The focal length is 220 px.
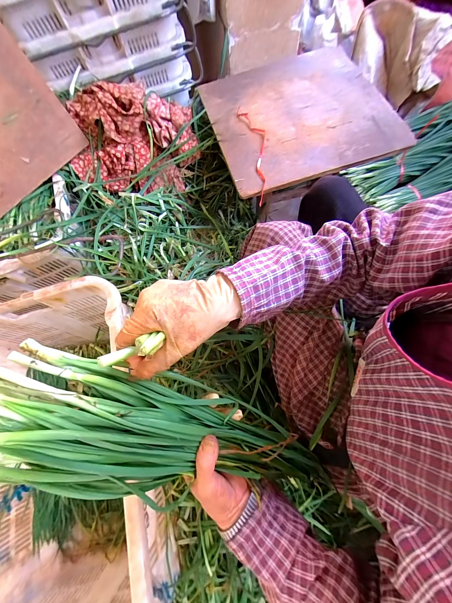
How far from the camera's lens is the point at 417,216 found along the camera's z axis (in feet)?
0.794

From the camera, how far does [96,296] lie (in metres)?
0.533

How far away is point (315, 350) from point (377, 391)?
15.2 centimetres

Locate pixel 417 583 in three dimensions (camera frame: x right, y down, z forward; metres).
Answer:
(0.116, 0.171, 0.135)

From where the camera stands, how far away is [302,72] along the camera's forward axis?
59.1 cm

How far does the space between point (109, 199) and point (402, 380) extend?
2.220ft

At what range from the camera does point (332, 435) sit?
357 mm

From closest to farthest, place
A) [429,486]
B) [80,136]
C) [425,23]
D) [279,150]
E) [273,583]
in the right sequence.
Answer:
1. [429,486]
2. [273,583]
3. [279,150]
4. [80,136]
5. [425,23]

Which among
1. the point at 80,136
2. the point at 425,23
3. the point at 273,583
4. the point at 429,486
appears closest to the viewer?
the point at 429,486

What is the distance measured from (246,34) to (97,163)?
2.070ft

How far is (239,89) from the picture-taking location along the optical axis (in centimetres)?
63.0

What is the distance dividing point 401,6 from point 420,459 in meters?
1.263

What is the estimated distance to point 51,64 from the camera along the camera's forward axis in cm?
58.5

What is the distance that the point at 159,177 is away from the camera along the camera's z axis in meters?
0.631

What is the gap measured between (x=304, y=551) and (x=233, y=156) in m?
0.695

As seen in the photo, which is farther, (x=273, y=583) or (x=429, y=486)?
(x=273, y=583)

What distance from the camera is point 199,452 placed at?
23.4 centimetres

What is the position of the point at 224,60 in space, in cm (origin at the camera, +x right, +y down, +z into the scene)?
(-0.6, -85.7, 79.4)

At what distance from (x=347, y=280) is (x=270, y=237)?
149 millimetres

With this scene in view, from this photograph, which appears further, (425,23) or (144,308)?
(425,23)

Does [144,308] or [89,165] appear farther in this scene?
[89,165]

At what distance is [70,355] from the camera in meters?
0.219

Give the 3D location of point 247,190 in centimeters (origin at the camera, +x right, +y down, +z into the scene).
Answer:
(4.8, -25.1, 50.3)
